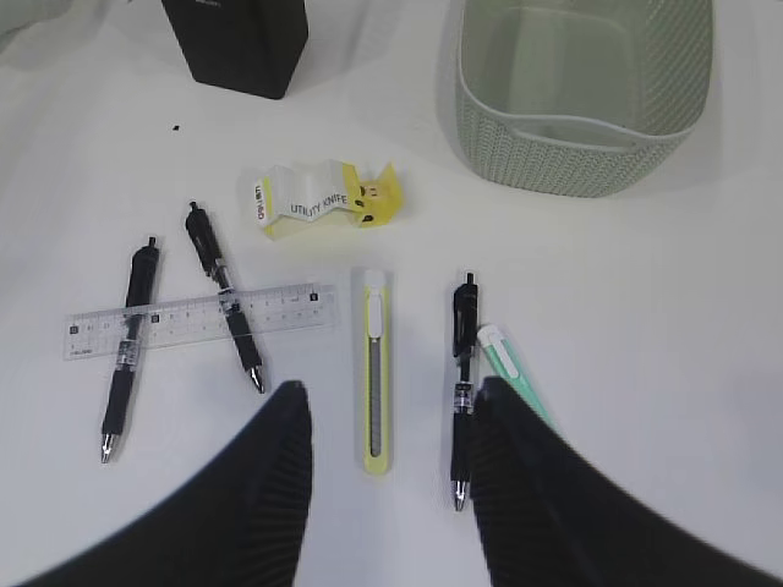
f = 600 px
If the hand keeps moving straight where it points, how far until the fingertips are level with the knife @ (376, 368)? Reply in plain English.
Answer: The knife @ (376, 368) lies ahead of the gripper tips, along the gripper axis, by 0.213 metres.
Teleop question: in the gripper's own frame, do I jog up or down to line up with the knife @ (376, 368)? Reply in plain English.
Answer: In the tool frame, pointing straight at the knife @ (376, 368) requires the gripper to move down.
